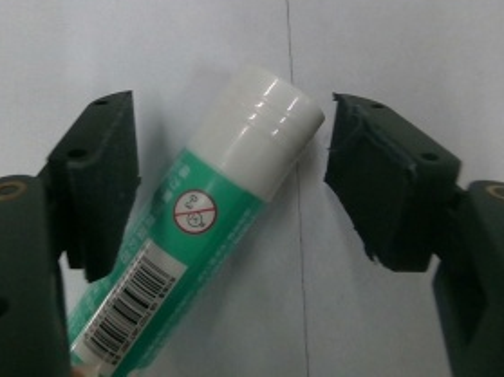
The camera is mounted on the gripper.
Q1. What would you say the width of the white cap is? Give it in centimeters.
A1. Approximately 2cm.

